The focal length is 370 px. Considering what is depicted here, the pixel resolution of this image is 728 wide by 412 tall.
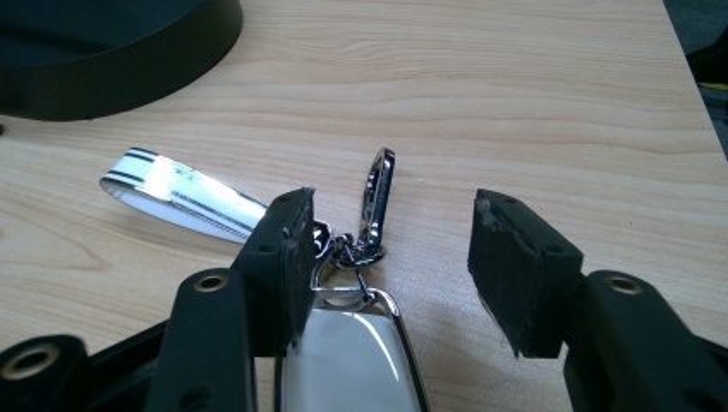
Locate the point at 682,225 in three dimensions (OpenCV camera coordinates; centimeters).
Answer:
(11.6, 0.7, 13.5)

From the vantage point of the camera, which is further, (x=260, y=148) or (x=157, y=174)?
(x=260, y=148)

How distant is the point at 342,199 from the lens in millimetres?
149

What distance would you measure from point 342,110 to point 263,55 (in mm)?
67

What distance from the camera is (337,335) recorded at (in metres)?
0.099

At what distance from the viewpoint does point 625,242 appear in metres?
0.132

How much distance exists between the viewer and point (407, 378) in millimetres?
101

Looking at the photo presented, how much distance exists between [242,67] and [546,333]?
192 mm

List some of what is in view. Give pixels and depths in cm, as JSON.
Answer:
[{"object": "metal clip", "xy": [378, 201], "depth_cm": 13.3}, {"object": "silver key fob", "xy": [347, 361], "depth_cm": 10.4}]

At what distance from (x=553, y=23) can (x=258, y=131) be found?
180mm

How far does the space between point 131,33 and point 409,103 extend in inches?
7.14

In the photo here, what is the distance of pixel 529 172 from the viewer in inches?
5.99

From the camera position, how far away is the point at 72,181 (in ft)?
0.530

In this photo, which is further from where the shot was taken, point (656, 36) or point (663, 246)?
point (656, 36)

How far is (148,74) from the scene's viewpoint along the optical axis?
17.8cm

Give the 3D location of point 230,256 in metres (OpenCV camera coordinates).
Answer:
(-0.048, 0.018, 0.135)

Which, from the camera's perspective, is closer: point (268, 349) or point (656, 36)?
point (268, 349)

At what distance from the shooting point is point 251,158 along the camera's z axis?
0.164m
